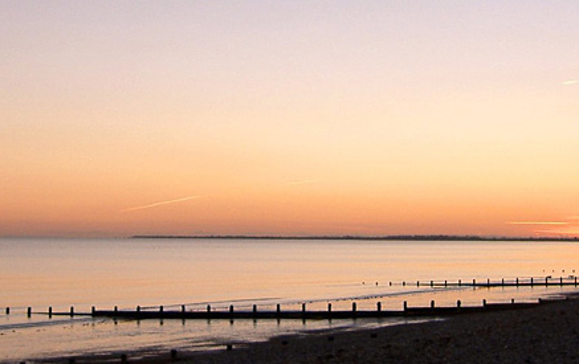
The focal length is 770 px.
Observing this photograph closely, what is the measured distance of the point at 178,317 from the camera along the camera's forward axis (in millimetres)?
58889

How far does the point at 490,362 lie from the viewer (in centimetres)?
2517

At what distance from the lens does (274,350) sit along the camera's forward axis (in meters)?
37.8

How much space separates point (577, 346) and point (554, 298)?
43163mm

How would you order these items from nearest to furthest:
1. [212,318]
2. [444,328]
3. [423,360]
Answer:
[423,360] < [444,328] < [212,318]

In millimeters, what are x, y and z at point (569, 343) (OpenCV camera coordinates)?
(10097, 5854, 27995)

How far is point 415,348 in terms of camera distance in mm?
29714

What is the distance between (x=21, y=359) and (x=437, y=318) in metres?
29.4

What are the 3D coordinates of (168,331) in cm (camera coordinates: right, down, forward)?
(-808, 1005, 5153)

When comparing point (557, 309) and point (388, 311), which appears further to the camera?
point (388, 311)

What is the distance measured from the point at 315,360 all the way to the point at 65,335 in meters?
27.6

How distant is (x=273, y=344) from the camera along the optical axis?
135 feet

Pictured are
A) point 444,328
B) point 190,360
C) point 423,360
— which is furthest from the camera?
point 444,328

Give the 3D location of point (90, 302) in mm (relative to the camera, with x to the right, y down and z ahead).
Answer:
(-20155, 12254, 77955)

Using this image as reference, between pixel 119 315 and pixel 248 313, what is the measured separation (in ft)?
34.1

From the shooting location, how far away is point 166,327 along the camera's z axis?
5395cm

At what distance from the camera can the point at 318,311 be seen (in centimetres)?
5962

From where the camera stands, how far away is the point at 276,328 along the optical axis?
170 ft

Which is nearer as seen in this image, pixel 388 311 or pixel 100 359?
pixel 100 359

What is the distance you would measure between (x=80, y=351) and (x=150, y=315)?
17.3 m

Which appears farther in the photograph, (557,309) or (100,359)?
(557,309)

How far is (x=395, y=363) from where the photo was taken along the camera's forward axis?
26062 millimetres

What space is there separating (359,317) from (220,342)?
15.9 meters
